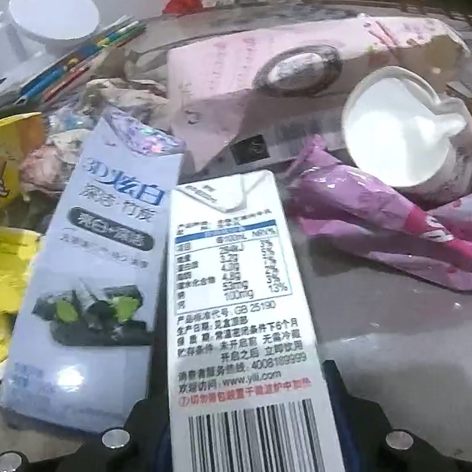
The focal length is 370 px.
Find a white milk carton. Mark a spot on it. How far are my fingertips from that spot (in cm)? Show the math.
Where the fingertips would meet: pixel (259, 382), depth ≈ 12.9 cm
White milk carton: pixel (244, 331), depth ≈ 9.3 cm
Forward = object depth − fingertip depth = 9.3 − 12.9 = -3.6 cm
Right of the fingertips ≈ -0.4 cm
Down from the fingertips ≈ -2.4 cm
Distance = √(forward² + right² + down²) = √((-3.6)² + (-0.4)² + (-2.4)²) = 4.3 cm
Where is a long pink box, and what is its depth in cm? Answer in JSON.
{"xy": [291, 72], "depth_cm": 14.8}
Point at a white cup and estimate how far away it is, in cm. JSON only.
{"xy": [403, 136], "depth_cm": 12.2}
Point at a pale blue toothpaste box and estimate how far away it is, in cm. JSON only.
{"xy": [96, 283], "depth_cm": 11.7}
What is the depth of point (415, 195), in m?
0.124
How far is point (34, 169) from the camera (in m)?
0.177
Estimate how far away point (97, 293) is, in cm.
11.6
